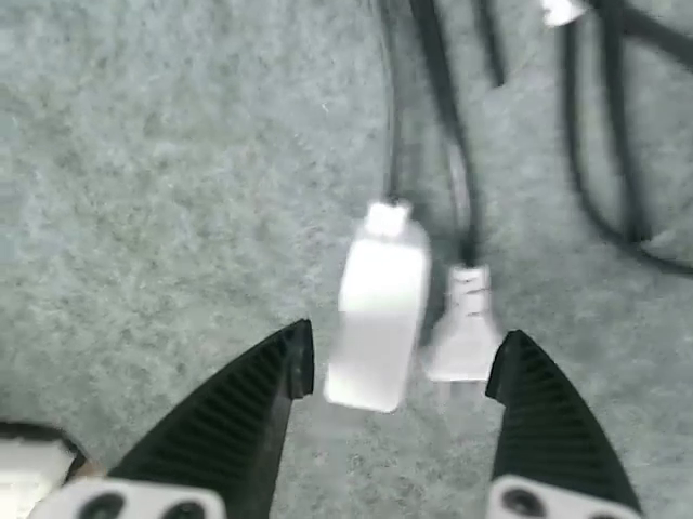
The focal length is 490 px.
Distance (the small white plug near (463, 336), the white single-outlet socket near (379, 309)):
3.9 cm
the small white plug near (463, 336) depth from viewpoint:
15.4 cm
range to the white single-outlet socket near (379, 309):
13.0 cm
